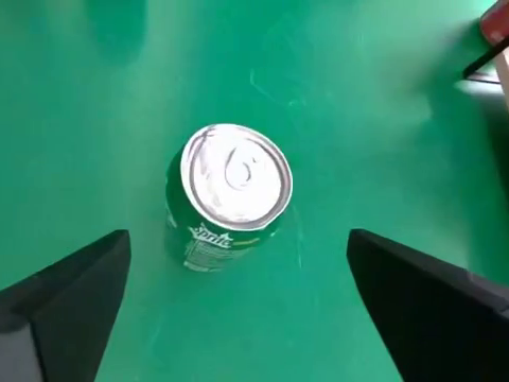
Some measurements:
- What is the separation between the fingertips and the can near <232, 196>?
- 2.0 inches
